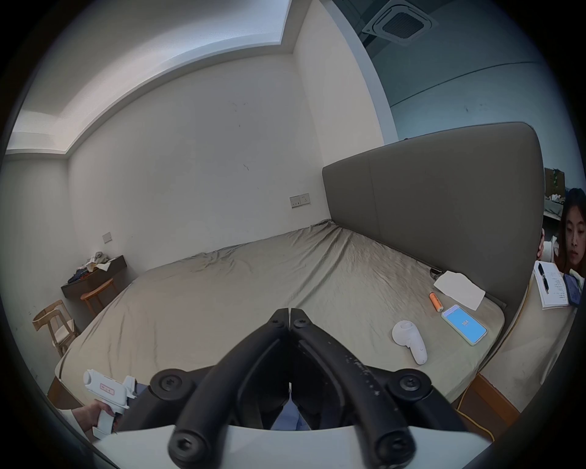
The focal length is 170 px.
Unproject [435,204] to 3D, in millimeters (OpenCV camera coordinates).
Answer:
(496, -105, 466)

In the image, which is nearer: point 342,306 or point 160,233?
point 342,306

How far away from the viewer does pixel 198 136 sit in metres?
1.240

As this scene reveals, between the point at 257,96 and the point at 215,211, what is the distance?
3.729 ft

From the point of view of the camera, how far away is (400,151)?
1.790 ft

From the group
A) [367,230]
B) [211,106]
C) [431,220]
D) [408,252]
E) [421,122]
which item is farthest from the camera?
[421,122]

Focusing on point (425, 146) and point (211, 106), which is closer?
point (425, 146)

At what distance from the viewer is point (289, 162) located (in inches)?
57.17

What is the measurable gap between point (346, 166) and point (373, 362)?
102.5cm

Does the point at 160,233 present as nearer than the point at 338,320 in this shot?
No

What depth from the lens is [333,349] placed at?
0.064 m

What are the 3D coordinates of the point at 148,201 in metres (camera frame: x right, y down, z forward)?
(-1.383, -0.320, 1.263)

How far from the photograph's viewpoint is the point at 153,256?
4.535 feet

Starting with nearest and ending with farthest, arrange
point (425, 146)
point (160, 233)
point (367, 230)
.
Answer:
point (425, 146) < point (367, 230) < point (160, 233)

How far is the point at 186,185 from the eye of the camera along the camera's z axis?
1.322 meters

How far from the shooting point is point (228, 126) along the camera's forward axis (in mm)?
1277

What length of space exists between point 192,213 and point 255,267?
88.5 centimetres

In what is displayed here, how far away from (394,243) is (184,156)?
5.658 feet

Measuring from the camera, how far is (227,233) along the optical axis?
58.70 inches

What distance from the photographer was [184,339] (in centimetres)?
47.0

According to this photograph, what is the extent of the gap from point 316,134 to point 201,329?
1.666 metres

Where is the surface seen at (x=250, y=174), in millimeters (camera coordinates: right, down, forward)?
(-371, -524, 1414)

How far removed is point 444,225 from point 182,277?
1.470m
